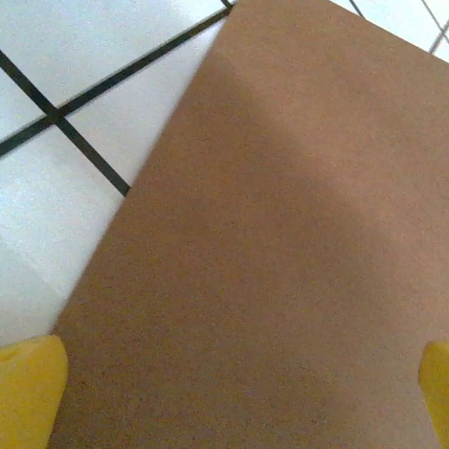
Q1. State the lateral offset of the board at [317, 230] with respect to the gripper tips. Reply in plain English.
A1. 3.1 centimeters to the right to line up with the board at [317, 230].

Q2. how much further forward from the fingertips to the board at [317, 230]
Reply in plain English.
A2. Roughly 7.3 centimeters ahead of the tips.

